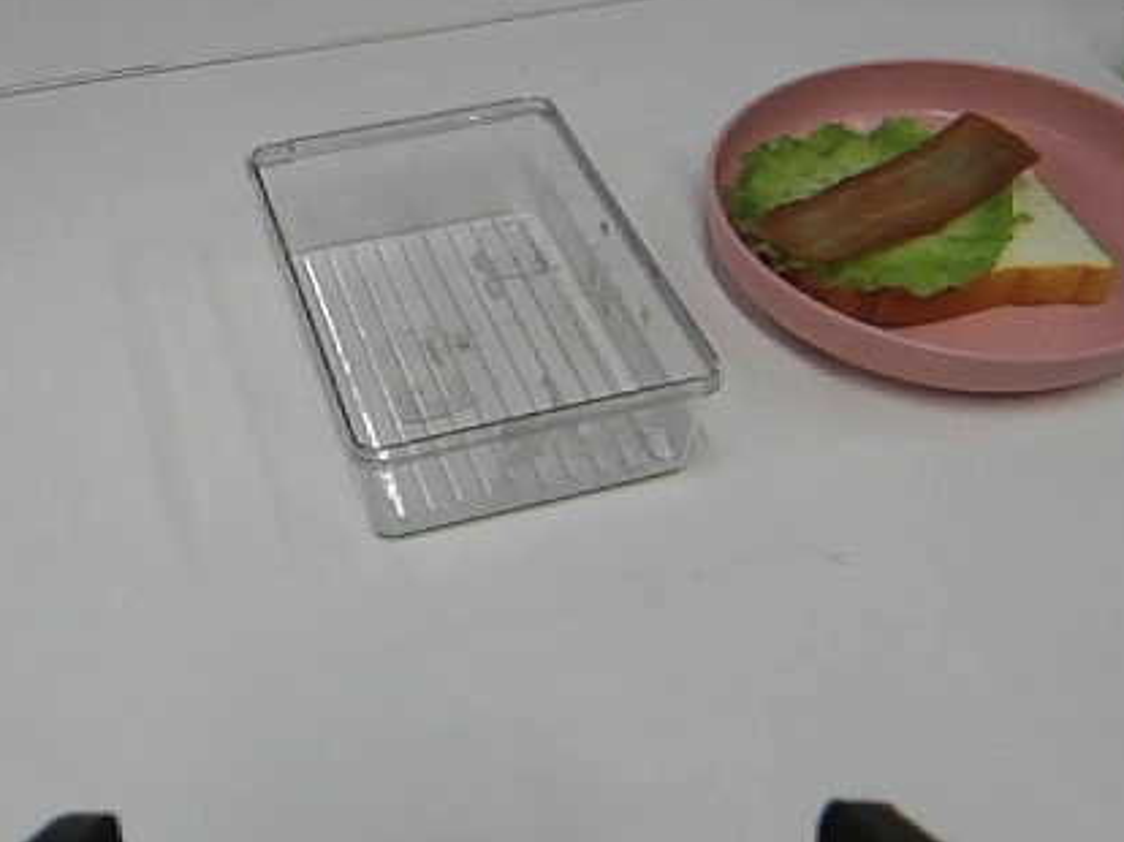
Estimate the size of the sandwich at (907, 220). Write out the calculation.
True size ≈ 13.7 cm
Opposite edges: (743, 237), (1062, 205)
Size in the image = sqrt((1062 - 743)^2 + (237 - 205)^2) = 321 px
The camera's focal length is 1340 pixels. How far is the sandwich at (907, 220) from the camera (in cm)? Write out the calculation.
Depth = focal length * true size / size in the image = 1340 * 13.7 / 321 = 57.2 cm
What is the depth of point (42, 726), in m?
0.427
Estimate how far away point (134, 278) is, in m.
0.575
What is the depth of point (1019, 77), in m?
0.615
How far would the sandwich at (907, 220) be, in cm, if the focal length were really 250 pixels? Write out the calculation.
Depth = focal length * true size / size in the image = 250 * 13.7 / 321 = 10.7 cm
